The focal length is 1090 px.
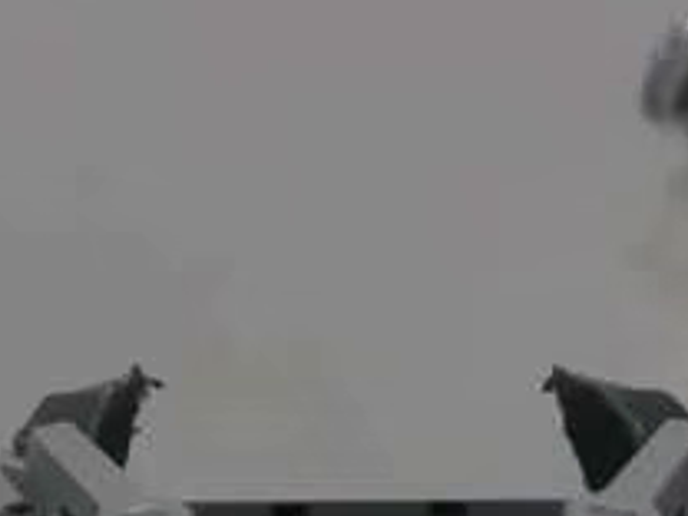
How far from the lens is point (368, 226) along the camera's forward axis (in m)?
0.645

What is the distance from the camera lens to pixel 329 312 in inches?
25.60

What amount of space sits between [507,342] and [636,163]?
0.130 metres

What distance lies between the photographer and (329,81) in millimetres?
633

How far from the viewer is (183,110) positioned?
630 mm

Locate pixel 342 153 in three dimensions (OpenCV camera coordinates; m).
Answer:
(-0.002, -0.062, 0.639)

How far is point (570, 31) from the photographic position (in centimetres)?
63.7

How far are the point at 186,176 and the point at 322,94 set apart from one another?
0.093 metres

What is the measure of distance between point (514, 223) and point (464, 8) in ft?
0.426

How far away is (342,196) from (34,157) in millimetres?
182

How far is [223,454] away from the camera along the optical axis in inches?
25.87

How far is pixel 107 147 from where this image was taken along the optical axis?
0.630 m

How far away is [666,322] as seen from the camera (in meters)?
0.663

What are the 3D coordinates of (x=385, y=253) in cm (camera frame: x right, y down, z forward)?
(2.4, -0.4, 64.8)

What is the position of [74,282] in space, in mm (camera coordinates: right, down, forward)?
(-159, 14, 639)

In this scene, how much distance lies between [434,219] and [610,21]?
0.156 metres

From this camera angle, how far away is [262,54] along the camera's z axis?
0.629 metres

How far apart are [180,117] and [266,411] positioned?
0.181 metres
